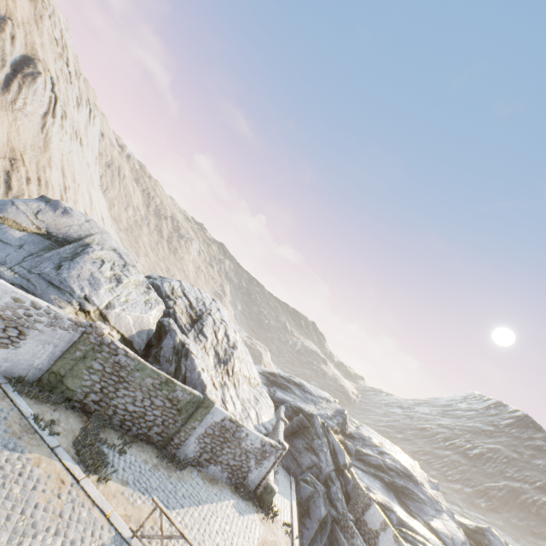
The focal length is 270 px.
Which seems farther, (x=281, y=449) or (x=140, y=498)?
(x=281, y=449)

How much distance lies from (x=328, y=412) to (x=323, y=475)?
8484mm

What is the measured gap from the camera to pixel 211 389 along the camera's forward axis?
16547 mm

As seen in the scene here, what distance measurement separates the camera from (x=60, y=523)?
749 centimetres

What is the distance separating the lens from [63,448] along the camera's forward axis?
9445 mm

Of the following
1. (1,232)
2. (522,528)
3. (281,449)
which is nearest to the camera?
(1,232)

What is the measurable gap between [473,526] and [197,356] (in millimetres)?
40145

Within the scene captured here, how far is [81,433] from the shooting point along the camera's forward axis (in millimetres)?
10234

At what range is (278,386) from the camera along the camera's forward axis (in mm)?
34688

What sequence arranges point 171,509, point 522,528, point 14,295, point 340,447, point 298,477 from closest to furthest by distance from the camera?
point 14,295 → point 171,509 → point 298,477 → point 340,447 → point 522,528

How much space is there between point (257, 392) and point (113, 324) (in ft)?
57.4

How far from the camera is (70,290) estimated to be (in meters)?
12.1

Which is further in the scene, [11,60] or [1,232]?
[11,60]

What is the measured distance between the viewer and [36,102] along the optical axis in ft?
94.2

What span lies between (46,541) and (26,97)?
122ft

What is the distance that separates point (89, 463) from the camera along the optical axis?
9672 millimetres

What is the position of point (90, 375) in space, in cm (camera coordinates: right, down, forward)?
(-775, 437, 1161)

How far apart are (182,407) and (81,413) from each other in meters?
4.13

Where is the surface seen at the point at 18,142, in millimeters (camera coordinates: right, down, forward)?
(-24282, -12487, 26031)

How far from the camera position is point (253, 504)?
1487cm

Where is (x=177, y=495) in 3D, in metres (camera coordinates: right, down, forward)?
(-4.04, 9.36, 11.49)

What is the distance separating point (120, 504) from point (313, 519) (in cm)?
1694

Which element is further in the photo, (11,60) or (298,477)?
(11,60)
